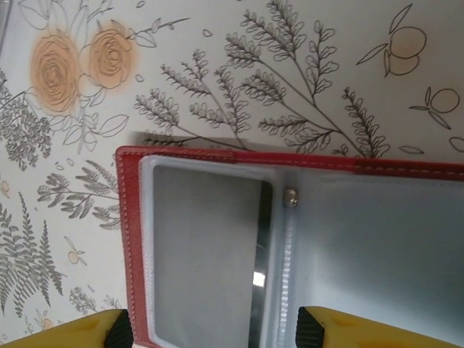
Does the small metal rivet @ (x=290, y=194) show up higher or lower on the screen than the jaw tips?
higher
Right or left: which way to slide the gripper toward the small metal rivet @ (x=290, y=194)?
right
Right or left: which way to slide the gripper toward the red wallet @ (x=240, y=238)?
right
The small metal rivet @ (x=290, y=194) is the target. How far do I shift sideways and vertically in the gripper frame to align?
27 mm to the right; 25 mm up
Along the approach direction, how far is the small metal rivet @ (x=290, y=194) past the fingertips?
34 mm
